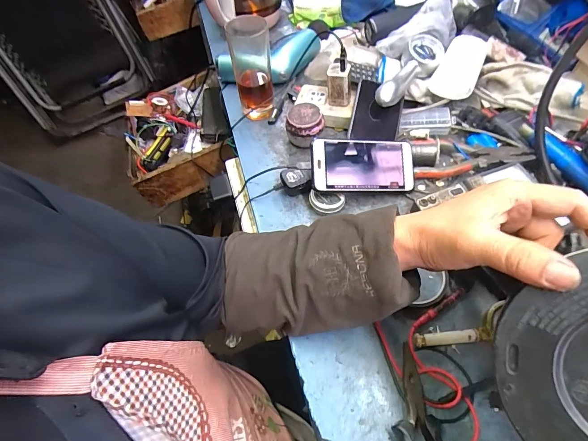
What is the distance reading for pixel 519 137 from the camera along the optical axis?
0.526 meters

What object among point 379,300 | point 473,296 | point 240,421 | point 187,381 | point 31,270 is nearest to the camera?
point 31,270

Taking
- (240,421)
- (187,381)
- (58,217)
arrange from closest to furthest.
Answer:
(58,217) < (187,381) < (240,421)

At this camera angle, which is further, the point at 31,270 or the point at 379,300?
the point at 379,300

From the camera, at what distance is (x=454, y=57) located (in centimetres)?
57.6

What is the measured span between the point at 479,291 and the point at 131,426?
0.385 meters

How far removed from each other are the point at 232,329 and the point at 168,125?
61.7 centimetres

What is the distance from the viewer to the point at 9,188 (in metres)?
0.218

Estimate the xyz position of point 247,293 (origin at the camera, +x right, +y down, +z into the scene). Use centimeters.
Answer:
(-4.8, 7.7, 35.3)

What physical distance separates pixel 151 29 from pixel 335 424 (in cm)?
136.8

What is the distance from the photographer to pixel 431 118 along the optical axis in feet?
1.828

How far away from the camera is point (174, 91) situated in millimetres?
904

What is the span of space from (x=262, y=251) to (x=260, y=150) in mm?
267

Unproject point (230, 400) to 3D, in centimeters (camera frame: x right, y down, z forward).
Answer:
(-6.5, 18.3, 34.4)

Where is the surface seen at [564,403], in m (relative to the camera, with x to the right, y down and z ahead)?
(0.163, 0.110, 0.204)

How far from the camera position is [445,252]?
0.258 m

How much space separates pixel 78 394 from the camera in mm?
201

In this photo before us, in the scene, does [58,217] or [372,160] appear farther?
[372,160]

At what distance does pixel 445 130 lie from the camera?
554 mm

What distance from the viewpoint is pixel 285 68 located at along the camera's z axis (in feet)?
2.092

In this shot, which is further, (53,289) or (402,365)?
(402,365)

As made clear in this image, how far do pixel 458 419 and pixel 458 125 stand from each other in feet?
1.423

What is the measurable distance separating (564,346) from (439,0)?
2.121 ft
